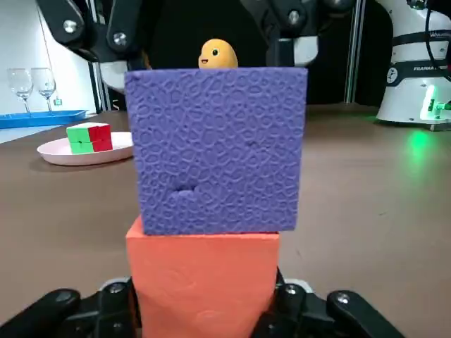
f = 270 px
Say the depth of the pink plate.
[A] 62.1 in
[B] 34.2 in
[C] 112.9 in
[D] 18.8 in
D
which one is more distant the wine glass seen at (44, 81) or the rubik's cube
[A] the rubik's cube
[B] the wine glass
B
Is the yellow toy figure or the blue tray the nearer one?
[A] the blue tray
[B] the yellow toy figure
B
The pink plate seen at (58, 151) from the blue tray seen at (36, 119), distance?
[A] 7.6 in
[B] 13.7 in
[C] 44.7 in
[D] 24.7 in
D
